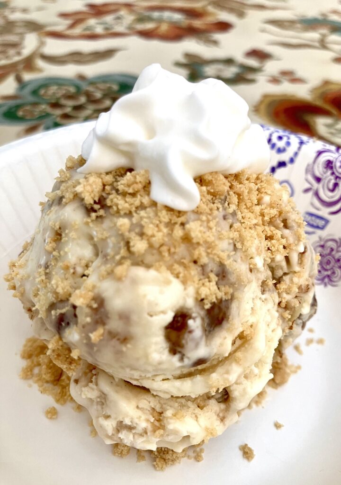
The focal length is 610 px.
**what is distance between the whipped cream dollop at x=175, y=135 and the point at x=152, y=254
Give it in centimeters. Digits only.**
3.1

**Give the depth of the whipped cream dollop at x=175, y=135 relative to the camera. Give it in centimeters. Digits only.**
15.5

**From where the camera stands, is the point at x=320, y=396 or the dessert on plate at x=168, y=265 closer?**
dessert on plate at x=168, y=265

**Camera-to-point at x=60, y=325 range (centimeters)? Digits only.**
15.8

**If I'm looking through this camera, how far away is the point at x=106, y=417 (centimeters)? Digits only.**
16.5

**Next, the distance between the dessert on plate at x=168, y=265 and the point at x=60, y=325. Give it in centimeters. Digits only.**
3.3

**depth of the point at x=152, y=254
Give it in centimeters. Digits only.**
15.0

